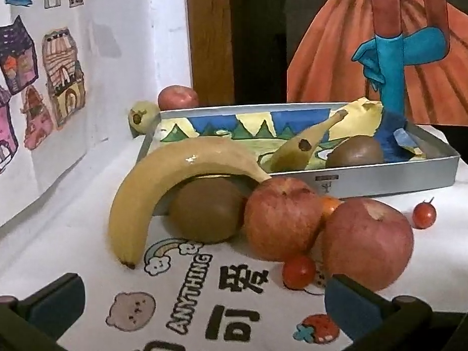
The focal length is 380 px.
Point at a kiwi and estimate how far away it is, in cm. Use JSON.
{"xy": [356, 153], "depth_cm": 34.6}
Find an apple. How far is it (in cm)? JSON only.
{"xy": [177, 98], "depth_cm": 61.1}
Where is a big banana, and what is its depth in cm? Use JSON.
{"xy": [151, 185], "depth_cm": 30.9}
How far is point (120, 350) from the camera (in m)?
0.215
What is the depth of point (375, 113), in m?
0.538
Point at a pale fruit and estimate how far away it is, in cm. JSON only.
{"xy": [143, 116], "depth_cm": 55.4}
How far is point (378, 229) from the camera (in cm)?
22.9
